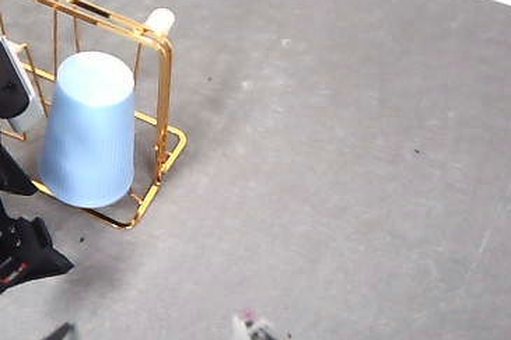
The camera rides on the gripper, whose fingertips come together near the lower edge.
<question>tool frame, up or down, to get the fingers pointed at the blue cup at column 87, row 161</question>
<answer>Down</answer>
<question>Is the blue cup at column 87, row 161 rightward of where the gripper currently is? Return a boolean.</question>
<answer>False</answer>
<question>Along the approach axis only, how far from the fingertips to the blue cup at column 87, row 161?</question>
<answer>348 millimeters</answer>
